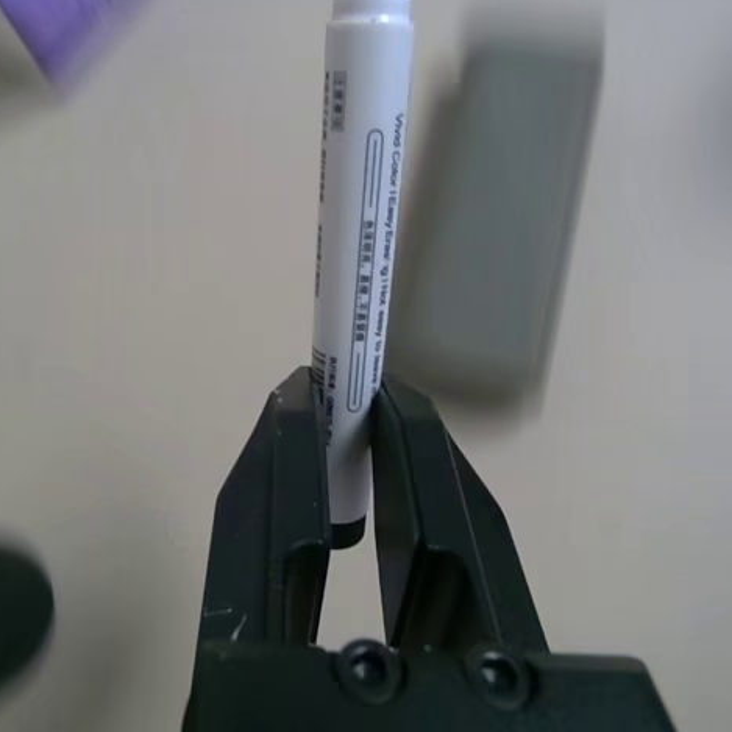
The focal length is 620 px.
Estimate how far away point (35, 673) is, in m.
0.252
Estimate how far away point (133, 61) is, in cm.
32.8
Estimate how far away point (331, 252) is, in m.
0.106
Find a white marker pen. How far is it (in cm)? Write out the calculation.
Pixel: (361, 233)
Endpoints: (317, 260), (392, 263)
Apparent span = √((392 - 317)² + (263 - 260)²) = 75 px
Actual span ≈ 1.3 cm
Depth = focal length × actual span / apparent span = 620 × 1.3 / 75 = 10.7 cm
